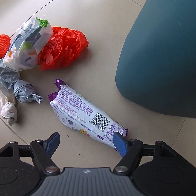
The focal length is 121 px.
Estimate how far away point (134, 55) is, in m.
0.167
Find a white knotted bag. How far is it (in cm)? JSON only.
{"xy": [8, 111], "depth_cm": 22.1}
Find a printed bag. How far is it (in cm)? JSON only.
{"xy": [27, 47], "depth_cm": 18.2}
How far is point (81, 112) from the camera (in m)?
0.213
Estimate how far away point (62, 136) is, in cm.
26.5
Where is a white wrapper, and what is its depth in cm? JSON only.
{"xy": [84, 115], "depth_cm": 21.3}
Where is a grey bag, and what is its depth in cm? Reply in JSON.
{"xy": [13, 85], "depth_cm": 21.9}
